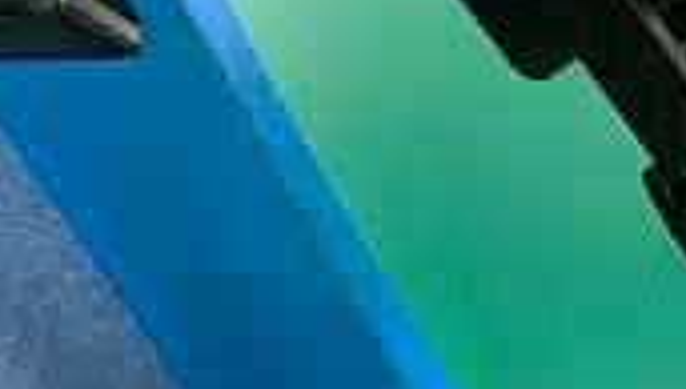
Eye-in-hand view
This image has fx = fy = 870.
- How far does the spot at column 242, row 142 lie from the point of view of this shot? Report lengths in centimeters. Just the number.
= 27.5
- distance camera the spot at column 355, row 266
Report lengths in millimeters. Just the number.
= 281
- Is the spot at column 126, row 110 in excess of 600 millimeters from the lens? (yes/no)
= no
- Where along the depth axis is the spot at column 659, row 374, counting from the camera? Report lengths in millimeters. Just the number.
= 631
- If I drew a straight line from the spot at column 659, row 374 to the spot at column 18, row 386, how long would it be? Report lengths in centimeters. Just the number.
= 49.2
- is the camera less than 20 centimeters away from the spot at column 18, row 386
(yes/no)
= no
